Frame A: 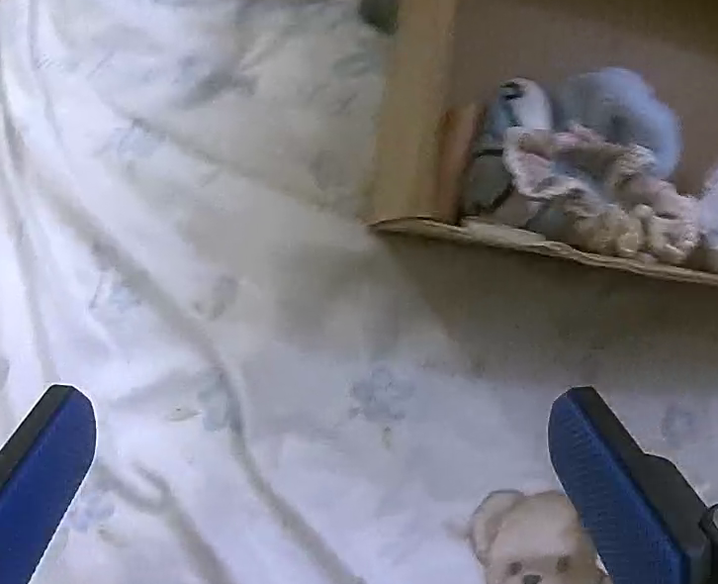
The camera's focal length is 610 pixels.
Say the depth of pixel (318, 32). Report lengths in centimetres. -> 28.1cm
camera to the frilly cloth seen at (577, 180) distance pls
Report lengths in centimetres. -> 20.9cm
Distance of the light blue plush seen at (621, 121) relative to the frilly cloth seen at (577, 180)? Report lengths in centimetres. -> 4.4cm
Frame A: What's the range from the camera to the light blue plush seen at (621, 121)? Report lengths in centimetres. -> 22.6cm
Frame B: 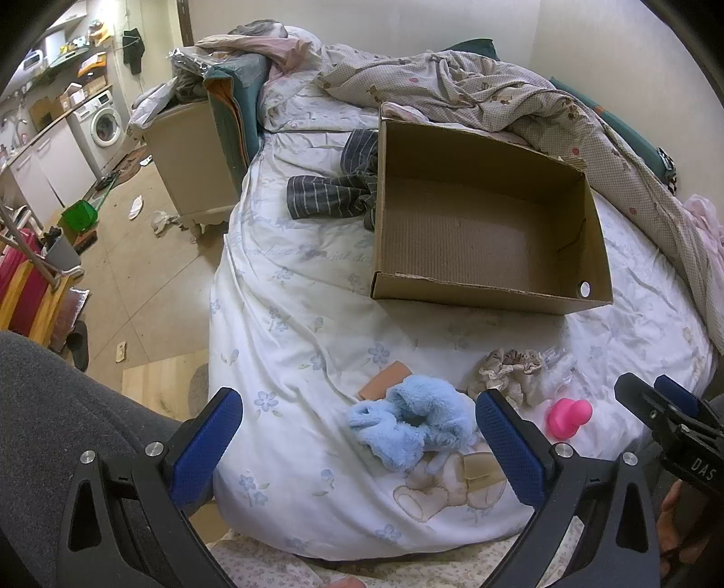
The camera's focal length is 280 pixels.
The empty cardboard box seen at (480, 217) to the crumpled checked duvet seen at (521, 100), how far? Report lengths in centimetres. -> 53.4cm
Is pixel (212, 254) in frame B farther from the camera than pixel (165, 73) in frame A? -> Yes
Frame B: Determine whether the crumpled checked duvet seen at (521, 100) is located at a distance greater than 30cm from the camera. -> Yes
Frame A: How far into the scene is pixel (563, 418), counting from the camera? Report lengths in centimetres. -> 11.1cm
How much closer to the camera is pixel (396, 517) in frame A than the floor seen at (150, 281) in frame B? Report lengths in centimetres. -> 70.0cm
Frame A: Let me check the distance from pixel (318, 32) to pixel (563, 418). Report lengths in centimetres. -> 23.6cm
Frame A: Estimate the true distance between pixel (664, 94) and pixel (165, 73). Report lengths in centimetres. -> 24.9cm
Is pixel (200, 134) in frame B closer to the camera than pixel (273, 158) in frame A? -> No
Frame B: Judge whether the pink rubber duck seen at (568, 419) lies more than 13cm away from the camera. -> Yes
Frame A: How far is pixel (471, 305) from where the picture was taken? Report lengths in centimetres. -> 24.9cm
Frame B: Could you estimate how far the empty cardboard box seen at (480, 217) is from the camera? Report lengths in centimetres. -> 34.5cm
